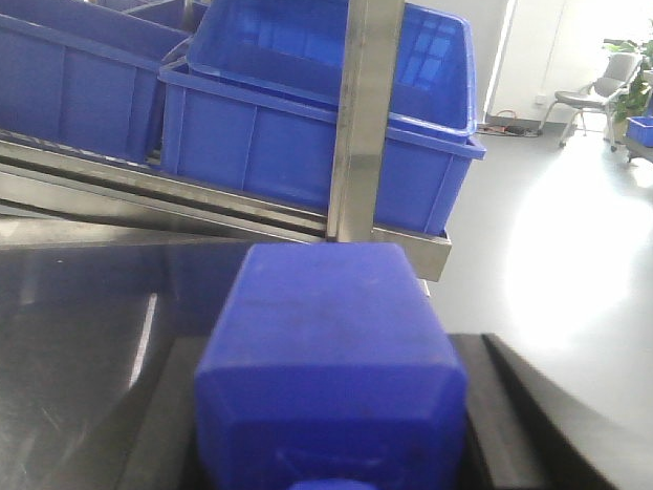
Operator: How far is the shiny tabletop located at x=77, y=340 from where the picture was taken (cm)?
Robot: 48.7 centimetres
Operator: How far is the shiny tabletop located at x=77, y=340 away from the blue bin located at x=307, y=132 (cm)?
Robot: 40.4 centimetres
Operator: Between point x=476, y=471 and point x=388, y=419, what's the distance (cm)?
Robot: 1.7 centimetres
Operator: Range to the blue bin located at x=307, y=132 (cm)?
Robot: 73.1 centimetres
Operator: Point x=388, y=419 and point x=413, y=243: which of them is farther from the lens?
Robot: Point x=413, y=243
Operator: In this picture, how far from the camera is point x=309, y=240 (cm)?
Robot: 73.8 centimetres
